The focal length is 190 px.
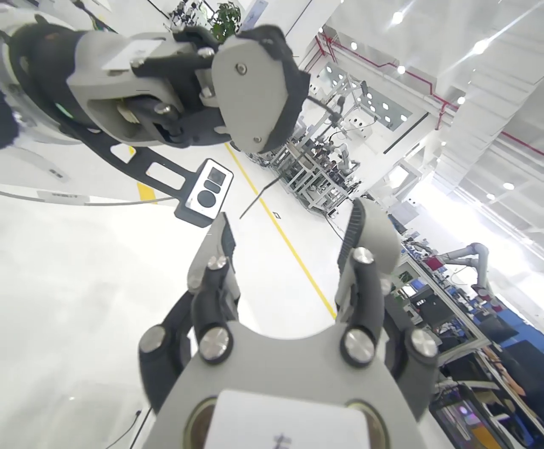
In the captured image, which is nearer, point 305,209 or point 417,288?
point 417,288

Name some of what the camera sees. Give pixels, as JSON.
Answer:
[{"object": "zip tie", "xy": [259, 195]}]

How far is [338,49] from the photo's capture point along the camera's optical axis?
238.62 inches

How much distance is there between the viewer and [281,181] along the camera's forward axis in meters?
4.151

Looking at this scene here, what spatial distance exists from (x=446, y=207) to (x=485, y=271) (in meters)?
3.880

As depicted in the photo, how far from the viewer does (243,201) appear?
7.784 ft

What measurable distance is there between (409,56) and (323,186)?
13.044 ft

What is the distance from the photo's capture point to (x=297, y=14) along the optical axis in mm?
4128

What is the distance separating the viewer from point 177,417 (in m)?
0.043

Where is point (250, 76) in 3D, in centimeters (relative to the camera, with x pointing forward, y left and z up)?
(9.3, 1.9, 6.6)

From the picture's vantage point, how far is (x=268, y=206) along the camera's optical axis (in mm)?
2812

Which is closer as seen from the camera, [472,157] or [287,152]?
[287,152]

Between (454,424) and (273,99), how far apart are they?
3255 mm

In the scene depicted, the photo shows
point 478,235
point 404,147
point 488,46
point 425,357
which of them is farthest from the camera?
point 404,147

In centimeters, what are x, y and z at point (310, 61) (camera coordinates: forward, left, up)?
(628.2, -72.1, 492.4)

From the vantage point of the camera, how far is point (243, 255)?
169.5 centimetres

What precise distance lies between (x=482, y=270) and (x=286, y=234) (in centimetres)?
268.0

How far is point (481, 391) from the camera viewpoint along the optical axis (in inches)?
79.87
